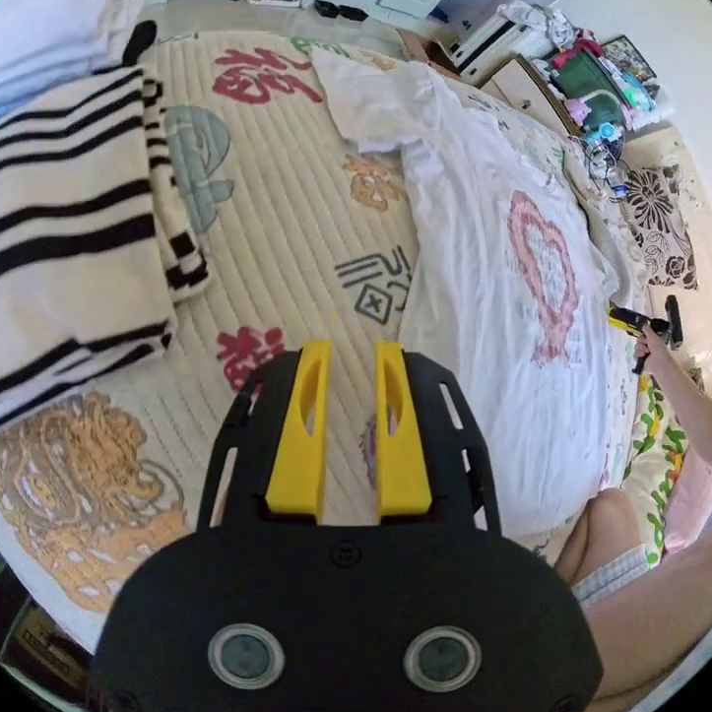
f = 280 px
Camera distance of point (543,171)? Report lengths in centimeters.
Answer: 46.3 cm
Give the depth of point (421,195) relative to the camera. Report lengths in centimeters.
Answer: 24.3 cm
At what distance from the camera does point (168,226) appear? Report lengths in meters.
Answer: 0.124 m
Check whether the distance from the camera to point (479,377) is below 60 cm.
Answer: Yes
